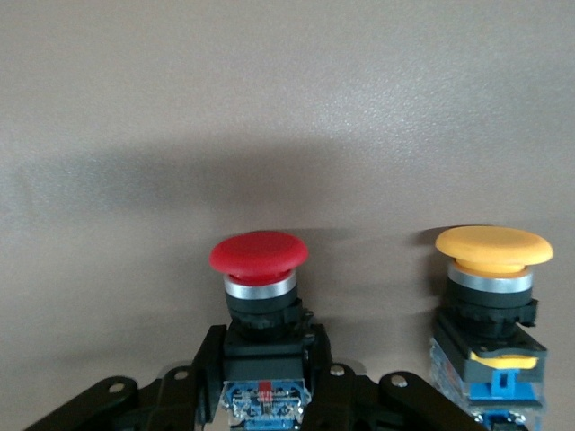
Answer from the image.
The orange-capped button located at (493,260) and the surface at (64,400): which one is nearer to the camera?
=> The orange-capped button located at (493,260).
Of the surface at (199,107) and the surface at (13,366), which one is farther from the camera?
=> The surface at (13,366).
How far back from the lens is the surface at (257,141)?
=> 15 cm.
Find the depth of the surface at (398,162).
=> 15 cm.
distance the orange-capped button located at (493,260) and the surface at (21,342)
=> 22 cm.
